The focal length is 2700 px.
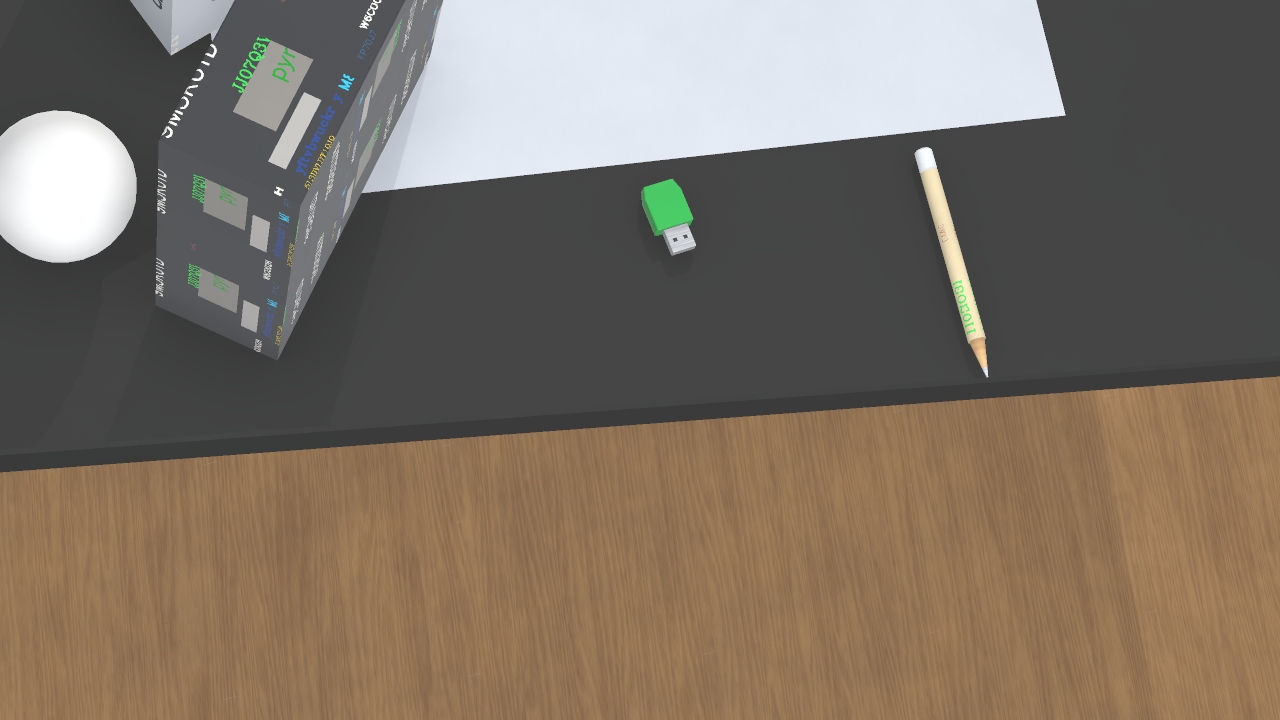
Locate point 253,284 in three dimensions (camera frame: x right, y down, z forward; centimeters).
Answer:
(-16.3, -3.2, 113.8)

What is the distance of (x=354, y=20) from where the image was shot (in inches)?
42.10

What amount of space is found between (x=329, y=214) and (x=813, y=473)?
1.002m

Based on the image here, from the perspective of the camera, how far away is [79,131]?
1.166 meters

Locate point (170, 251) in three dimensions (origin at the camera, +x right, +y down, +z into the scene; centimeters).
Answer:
(-19.9, -4.6, 114.2)

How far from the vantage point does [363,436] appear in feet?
4.014

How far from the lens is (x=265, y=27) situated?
106.2 centimetres

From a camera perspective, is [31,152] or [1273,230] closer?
[31,152]

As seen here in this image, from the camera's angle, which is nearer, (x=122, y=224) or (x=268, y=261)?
(x=268, y=261)

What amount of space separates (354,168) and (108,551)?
35.12 inches

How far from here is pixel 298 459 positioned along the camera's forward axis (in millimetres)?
2038

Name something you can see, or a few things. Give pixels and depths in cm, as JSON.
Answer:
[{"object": "box", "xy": [278, 155], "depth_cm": 104.5}, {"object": "USB stick", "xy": [669, 215], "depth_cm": 126.1}]

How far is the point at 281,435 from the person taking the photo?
1206mm

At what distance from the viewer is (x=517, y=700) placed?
2.007 meters

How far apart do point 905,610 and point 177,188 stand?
1112 mm

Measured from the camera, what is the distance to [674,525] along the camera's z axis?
2073 millimetres

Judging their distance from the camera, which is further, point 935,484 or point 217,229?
point 935,484

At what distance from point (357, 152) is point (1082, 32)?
397 mm
